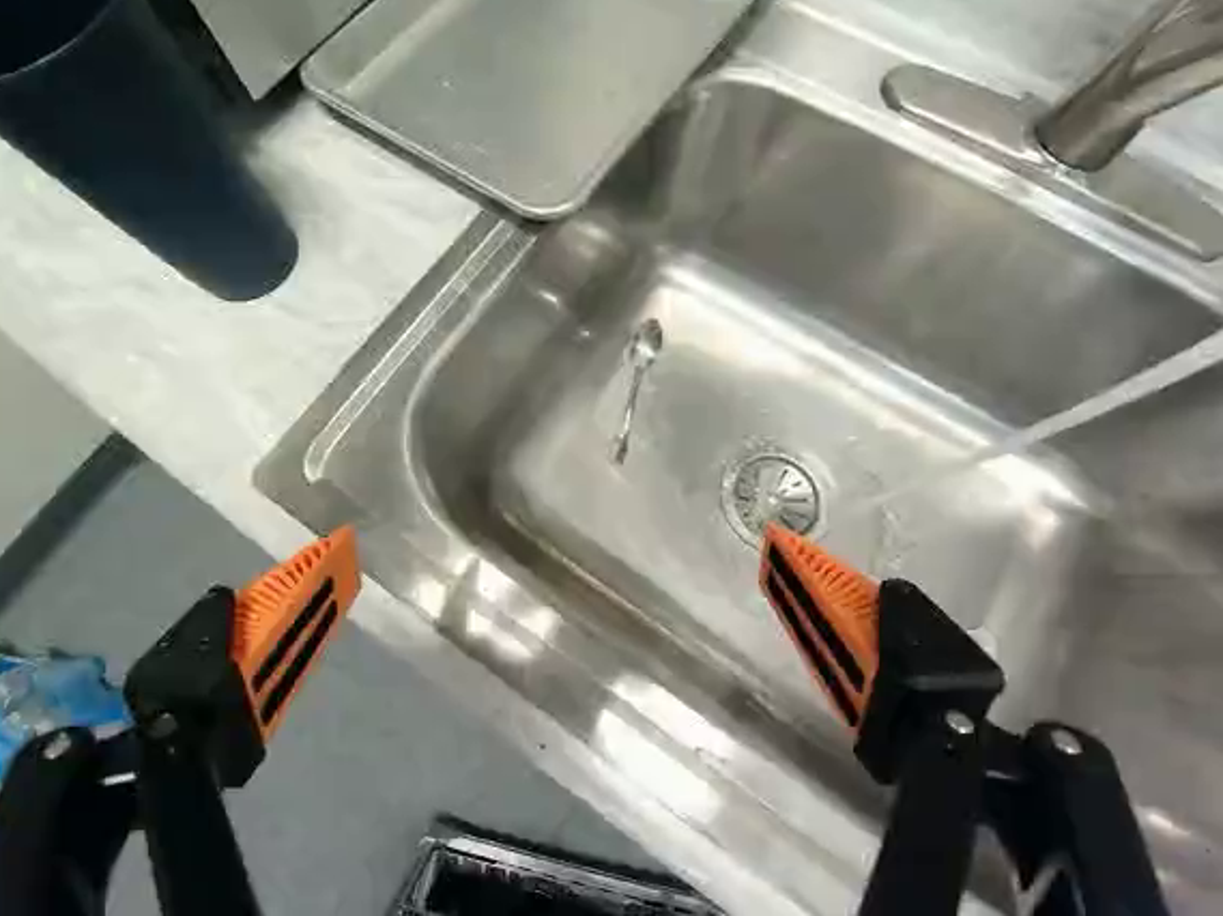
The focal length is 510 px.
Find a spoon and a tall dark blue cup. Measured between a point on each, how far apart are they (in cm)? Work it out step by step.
Spoon: pixel (637, 385), depth ≈ 52.2 cm
Tall dark blue cup: pixel (117, 125), depth ≈ 20.7 cm
Difference across the image ≈ 28.1 cm
Depth difference = 52.2 - 20.7 = 31.5 cm
Distance = sqrt(difference across the image^2 + depth difference^2) = sqrt(28.1^2 + 31.5^2) = 42.2 cm
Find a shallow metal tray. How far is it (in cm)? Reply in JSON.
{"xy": [525, 46], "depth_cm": 39.5}
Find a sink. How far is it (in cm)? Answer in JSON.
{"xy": [473, 596], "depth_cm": 27.4}
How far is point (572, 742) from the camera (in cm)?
24.9
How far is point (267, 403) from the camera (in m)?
0.315
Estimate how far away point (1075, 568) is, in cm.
43.3
